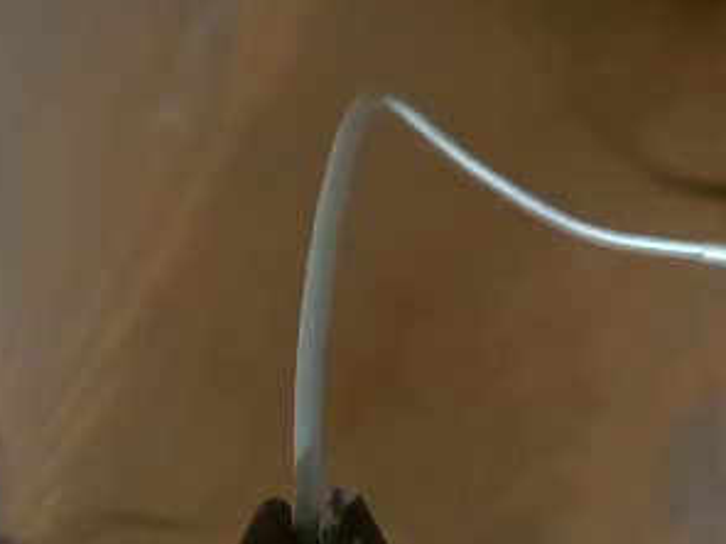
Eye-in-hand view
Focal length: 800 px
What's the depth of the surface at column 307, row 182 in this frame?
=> The estimated depth of the surface at column 307, row 182 from the camera is 11.8 in.
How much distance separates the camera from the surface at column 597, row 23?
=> From where the picture was taken, the surface at column 597, row 23 is about 8.8 in away.
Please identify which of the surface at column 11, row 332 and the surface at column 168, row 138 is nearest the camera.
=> Between the surface at column 11, row 332 and the surface at column 168, row 138, the one that comes first in depth is the surface at column 168, row 138.
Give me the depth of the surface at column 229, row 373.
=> The depth at the surface at column 229, row 373 is 13.5 in.
